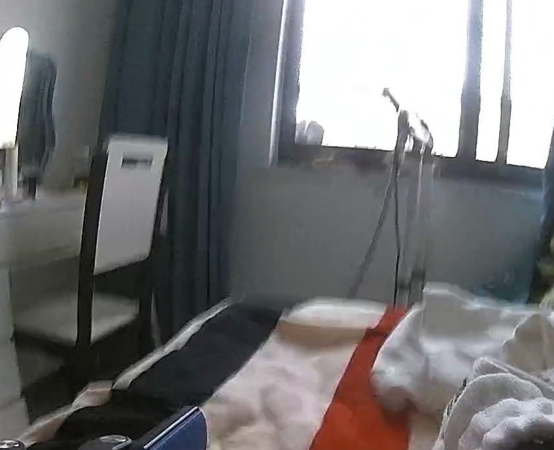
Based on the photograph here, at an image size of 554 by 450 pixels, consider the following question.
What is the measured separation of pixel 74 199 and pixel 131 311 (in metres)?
0.431

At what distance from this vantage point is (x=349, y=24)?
1.998 m

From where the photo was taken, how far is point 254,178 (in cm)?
199.2

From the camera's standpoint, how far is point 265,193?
1981mm

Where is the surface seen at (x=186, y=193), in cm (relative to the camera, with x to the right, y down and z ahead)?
(-37.0, -13.5, 198.1)

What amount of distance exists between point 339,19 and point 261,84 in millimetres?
459

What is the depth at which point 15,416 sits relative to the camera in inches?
45.00

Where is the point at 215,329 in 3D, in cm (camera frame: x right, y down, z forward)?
(-8.1, 13.4, 62.2)

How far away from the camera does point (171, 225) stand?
200.4 cm

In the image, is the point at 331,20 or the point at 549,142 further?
the point at 331,20

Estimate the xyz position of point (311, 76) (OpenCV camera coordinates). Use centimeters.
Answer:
(13.7, -65.3, 206.2)

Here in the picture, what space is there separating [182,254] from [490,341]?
160.8cm

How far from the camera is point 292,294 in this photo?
1972mm

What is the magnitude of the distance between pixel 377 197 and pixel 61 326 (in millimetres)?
1217

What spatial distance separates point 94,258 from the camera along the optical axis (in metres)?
1.283

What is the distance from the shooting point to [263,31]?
77.10 inches

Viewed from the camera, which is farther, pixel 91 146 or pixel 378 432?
pixel 91 146

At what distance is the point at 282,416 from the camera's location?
1.426ft

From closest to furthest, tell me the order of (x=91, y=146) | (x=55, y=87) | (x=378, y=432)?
(x=378, y=432)
(x=55, y=87)
(x=91, y=146)

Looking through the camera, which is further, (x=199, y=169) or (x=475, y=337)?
(x=199, y=169)

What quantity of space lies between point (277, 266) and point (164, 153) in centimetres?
71.0

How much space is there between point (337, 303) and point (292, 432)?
34.5 cm

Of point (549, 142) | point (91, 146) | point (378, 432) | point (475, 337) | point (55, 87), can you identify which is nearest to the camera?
point (378, 432)
